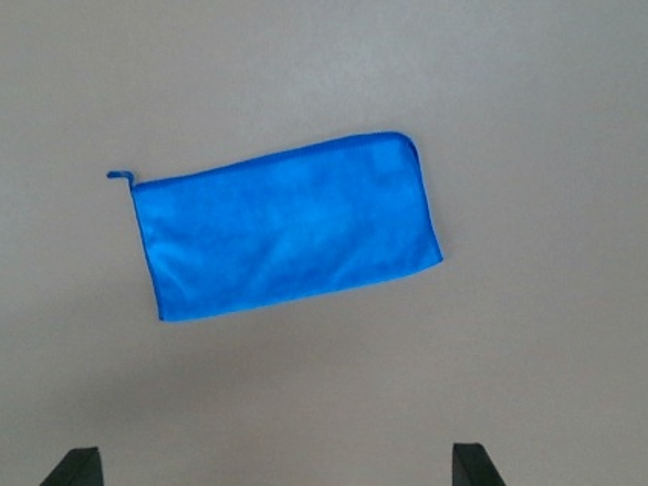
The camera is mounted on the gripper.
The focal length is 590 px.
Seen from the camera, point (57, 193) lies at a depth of 0.596 metres.
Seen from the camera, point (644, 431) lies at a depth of 0.642 metres.
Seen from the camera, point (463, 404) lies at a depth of 0.634 metres.
